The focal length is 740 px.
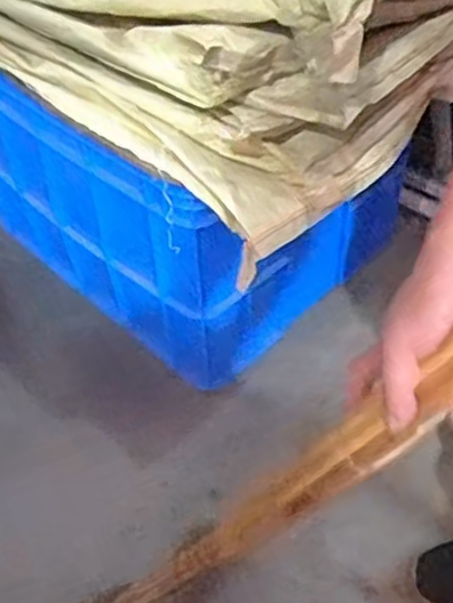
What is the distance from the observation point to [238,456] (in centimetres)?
103.1

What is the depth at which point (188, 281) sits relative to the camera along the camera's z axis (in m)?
0.954

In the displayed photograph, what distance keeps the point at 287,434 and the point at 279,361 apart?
132 millimetres

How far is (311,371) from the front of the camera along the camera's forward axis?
1.121 metres

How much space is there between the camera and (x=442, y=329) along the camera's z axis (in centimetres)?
42.5

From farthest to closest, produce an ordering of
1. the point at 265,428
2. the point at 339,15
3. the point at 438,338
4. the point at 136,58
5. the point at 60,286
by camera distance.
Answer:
the point at 60,286 > the point at 265,428 > the point at 136,58 > the point at 339,15 > the point at 438,338

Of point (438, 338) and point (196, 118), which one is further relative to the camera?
point (196, 118)

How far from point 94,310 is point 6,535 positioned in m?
0.381

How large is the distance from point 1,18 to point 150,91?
0.796 feet

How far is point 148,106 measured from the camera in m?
0.795

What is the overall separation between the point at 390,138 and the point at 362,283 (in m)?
0.419

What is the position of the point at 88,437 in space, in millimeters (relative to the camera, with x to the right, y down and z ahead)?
(-196, 195, 1051)

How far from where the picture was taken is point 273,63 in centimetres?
71.9

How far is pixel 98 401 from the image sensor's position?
110.1cm

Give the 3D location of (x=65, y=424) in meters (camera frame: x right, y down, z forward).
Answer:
(-0.233, 0.178, 1.068)

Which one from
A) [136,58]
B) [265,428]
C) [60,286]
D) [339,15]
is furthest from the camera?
[60,286]

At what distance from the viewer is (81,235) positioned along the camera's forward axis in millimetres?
1049

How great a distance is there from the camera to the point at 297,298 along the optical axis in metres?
1.171

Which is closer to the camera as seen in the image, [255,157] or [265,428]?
[255,157]

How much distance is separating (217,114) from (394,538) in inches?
22.49

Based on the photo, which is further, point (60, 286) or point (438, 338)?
point (60, 286)

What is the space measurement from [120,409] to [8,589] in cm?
28.7

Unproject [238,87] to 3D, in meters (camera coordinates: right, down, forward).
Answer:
(0.012, -0.211, 0.722)
